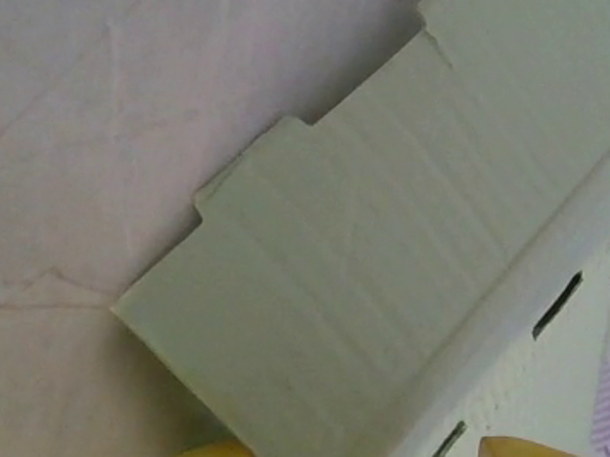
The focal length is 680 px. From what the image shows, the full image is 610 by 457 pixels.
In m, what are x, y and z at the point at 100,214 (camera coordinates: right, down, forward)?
(-0.022, -0.002, 0.076)

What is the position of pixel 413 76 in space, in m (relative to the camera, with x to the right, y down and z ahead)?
(0.016, -0.023, 0.099)

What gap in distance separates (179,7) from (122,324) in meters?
0.038

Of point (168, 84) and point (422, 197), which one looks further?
point (422, 197)

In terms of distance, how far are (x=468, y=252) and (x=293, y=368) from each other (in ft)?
0.108

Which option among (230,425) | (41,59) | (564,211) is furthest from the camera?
(564,211)

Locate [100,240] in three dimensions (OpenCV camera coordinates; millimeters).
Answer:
(-23, 1, 78)

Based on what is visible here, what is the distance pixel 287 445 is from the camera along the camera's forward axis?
0.088 m

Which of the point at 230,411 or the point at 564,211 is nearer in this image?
the point at 230,411

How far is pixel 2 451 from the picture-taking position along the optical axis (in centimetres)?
7.8

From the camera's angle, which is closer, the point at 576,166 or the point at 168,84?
the point at 168,84

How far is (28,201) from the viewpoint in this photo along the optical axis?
0.069 metres

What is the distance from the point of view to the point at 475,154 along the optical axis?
10.3 cm

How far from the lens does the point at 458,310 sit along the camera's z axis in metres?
0.101

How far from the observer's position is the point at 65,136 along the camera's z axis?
7.0 centimetres

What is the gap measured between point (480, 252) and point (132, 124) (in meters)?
0.056

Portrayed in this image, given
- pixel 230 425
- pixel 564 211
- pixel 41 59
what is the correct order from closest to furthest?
pixel 41 59
pixel 230 425
pixel 564 211

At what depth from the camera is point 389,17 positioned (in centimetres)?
10.5

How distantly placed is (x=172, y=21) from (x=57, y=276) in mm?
30

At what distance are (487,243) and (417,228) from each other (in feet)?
0.043

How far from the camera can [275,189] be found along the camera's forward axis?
9.0 cm

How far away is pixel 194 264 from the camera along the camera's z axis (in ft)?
0.281

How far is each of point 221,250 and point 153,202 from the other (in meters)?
0.011
